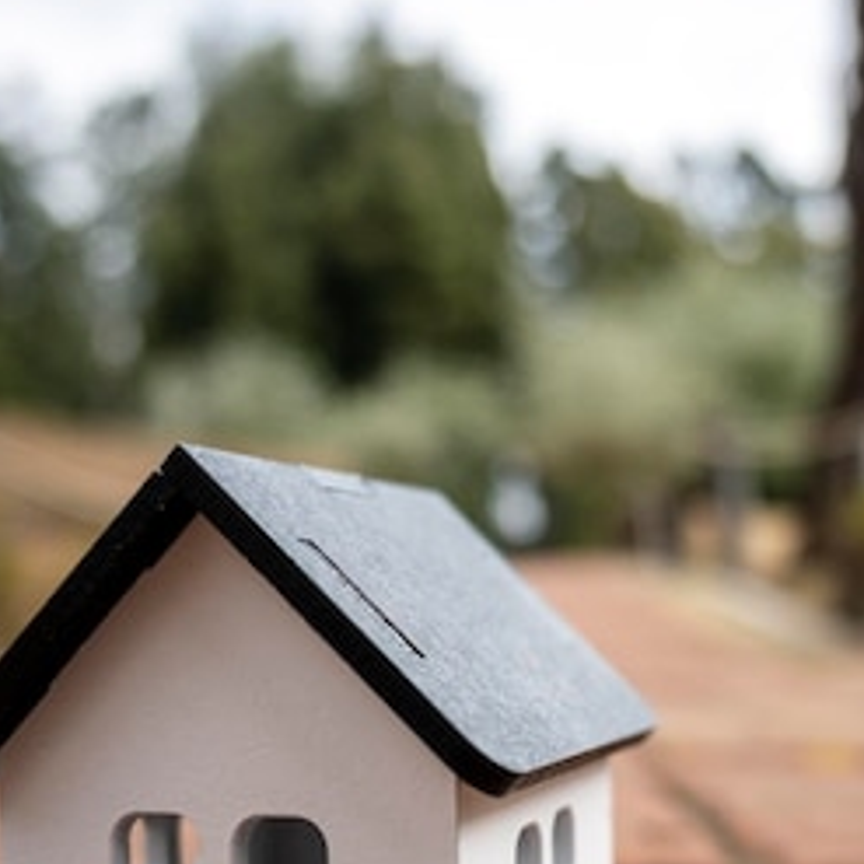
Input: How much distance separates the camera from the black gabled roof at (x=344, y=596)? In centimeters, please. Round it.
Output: ~25 cm.
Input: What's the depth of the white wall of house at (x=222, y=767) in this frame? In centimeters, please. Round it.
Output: ~27 cm.
